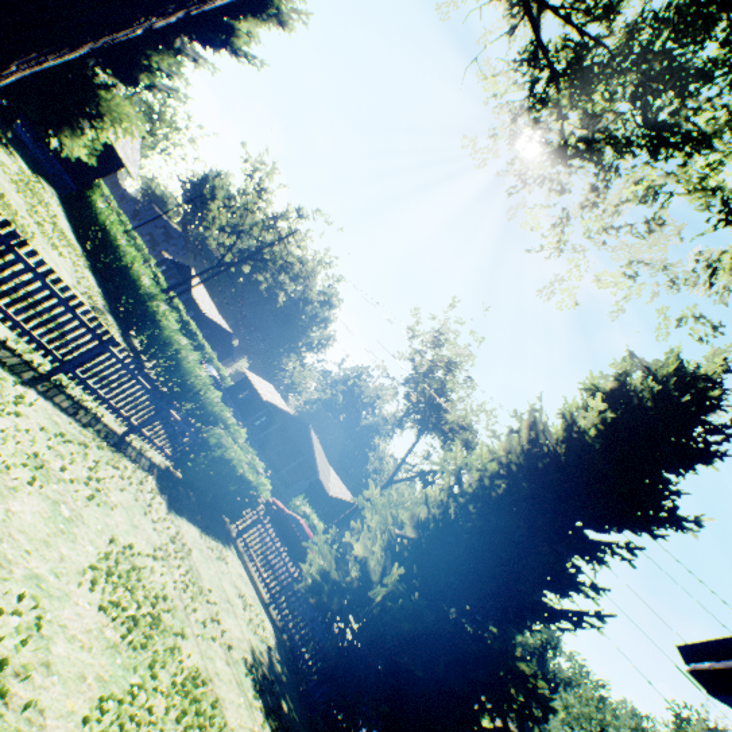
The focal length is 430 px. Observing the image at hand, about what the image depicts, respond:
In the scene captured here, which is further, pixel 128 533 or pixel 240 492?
pixel 240 492

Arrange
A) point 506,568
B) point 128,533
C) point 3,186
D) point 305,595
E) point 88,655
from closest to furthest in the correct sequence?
point 88,655 → point 128,533 → point 506,568 → point 305,595 → point 3,186

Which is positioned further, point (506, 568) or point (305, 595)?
point (305, 595)

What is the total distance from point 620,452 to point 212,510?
40.9 ft

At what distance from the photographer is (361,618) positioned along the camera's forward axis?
979 cm

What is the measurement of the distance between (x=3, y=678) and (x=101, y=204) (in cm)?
3068

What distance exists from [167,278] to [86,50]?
78749 mm

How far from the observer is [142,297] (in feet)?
67.8

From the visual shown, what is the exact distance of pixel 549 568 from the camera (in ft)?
34.6

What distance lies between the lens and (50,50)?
14.2 feet

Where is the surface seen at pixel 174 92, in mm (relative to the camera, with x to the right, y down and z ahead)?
(-10723, -15206, 24261)

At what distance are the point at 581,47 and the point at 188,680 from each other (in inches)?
595

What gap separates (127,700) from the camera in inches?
180

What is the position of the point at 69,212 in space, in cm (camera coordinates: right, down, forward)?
(-1857, -953, 2671)

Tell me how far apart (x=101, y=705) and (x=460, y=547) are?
8.66m

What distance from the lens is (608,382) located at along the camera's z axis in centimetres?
1372

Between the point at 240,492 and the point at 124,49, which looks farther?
the point at 124,49

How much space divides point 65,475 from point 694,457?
15.8 meters

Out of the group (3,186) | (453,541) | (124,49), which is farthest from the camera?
(124,49)

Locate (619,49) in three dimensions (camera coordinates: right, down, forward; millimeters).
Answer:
(6841, -8543, 12190)

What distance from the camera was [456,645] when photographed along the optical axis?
9.49 metres

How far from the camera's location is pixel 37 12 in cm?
411

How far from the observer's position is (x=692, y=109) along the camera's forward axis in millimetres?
9581
